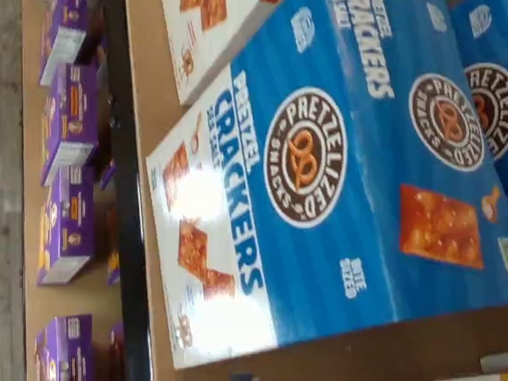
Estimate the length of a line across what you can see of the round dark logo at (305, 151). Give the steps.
Physical size ≈ 5.6 cm
Opposite edges: (305, 88), (305, 226)
Size in pixels = 226 - 88 = 138 px
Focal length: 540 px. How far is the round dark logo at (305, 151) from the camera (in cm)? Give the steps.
Distance = focal length × physical size / size in pixels = 540 × 5.6 / 138 = 21.9 cm
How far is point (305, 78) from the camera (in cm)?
22.2
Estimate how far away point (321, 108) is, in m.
0.21
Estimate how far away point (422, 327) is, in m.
0.45
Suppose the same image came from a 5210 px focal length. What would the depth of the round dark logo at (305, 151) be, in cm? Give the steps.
Distance = focal length × physical size / size in pixels = 5210 × 5.6 / 138 = 211.4 cm
